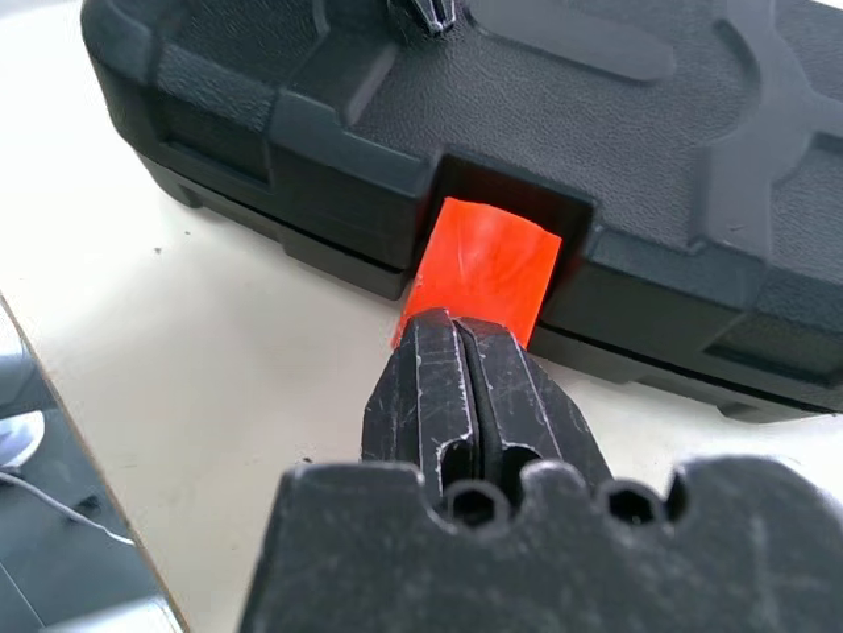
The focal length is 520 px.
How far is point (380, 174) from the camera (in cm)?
11.1
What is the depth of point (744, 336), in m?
0.114
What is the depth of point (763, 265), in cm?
10.9
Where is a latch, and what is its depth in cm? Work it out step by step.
Pixel: (484, 263)
Opposite edges: (418, 267), (538, 312)
Size in the image = √((538 - 418)² + (312 - 267)²) = 128 px
True size ≈ 2.6 cm
Distance from the camera = focal length · true size / size in the image = 520 · 2.6 / 128 = 10.6 cm
